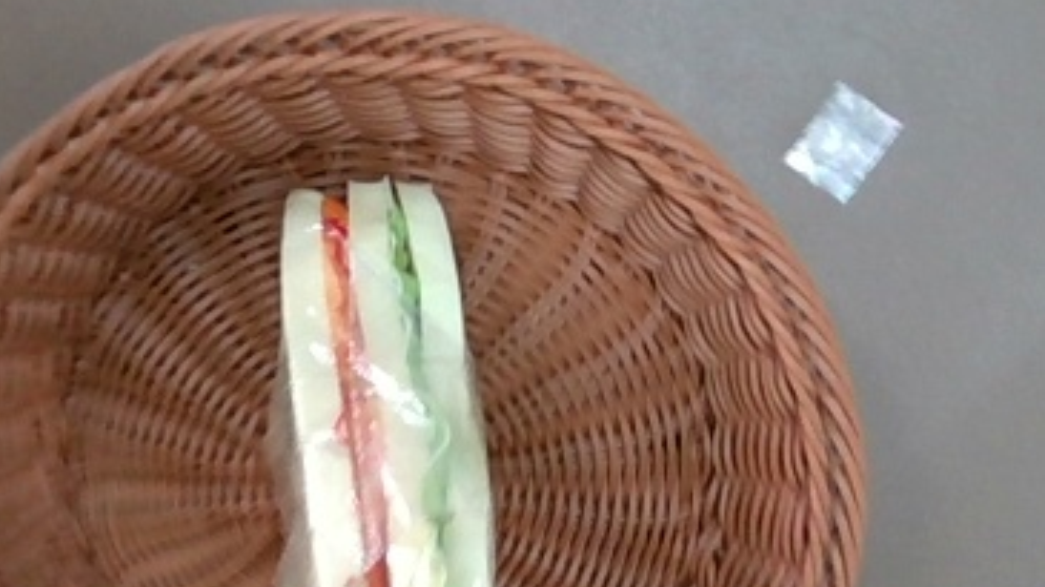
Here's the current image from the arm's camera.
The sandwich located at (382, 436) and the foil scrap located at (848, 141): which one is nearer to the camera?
sandwich

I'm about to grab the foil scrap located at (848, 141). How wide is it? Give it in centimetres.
2.4

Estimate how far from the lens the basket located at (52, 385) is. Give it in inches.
14.4

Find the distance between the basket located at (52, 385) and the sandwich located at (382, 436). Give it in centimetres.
14.0

